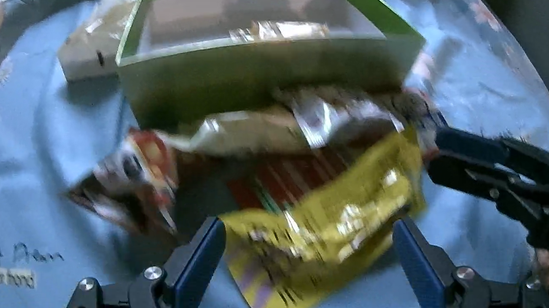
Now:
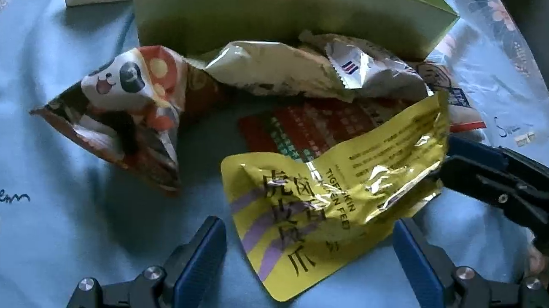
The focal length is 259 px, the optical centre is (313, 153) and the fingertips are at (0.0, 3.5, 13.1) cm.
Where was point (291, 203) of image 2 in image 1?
[273, 251]
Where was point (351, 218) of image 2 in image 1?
[326, 258]
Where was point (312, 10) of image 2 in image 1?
[281, 70]
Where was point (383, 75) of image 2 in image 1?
[347, 123]
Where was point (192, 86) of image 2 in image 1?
[183, 161]
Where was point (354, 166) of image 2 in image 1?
[325, 210]
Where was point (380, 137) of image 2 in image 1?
[347, 180]
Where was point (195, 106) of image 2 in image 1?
[189, 173]
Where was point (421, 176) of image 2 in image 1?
[388, 211]
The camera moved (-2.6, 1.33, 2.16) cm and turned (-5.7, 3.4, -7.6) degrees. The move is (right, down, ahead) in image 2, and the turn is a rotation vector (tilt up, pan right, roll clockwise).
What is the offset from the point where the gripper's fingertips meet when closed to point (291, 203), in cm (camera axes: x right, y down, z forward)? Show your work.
Match in image 1: (273, 251)
Lens distortion: small
Corrected for the turn = (273, 251) rotated by (5.7, -3.4, 7.6) degrees = (248, 217)
Disparity in x = 248 - 291 = -43 px
Pixels from centre = 248 - 313 = -65 px
Depth = (focal length * move right - pixels from centre * move ahead) / disparity = (259 * (-2.6) - (-65) * 2.16) / (-43) = (-673.4 - (-140.4)) / (-43) = -533 / (-43) = 12.4 cm
Right of the camera = (x - centre x) * depth / focal length = (291 - 313) * 12.4 / 259 = -1.1 cm
Down from the camera = (y - centre y) * depth / focal length = (203 - 153) * 12.4 / 259 = 2.4 cm
From the fingertips = (right, down, depth) - fingertips = (-1.1, 2.4, 12.4) - (0.0, 3.5, 13.1) = (-1.1, -1.1, -0.7) cm
If I closed now, would that point be between the fingertips? maybe
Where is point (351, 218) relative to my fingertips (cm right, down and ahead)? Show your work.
Match in image 1: (326, 258)
Lens distortion: small
Corrected for the turn = (326, 258) rotated by (5.7, -3.4, 7.6) degrees = (299, 229)
Disparity in x = 299 - 351 = -52 px
Pixels from centre = 299 - 313 = -14 px
Depth = (focal length * move right - pixels from centre * move ahead) / disparity = (259 * (-2.6) - (-14) * 2.16) / (-52) = (-673.4 - (-30.24)) / (-52) = -643.16 / (-52) = 12.4 cm
Right of the camera = (x - centre x) * depth / focal length = (351 - 313) * 12.4 / 259 = 1.8 cm
Down from the camera = (y - centre y) * depth / focal length = (218 - 153) * 12.4 / 259 = 3.1 cm
From the fingertips = (right, down, depth) - fingertips = (1.8, 3.1, 12.4) - (0.0, 3.5, 13.1) = (1.8, -0.4, -0.7) cm
If I closed now, would that point be between the fingertips? yes
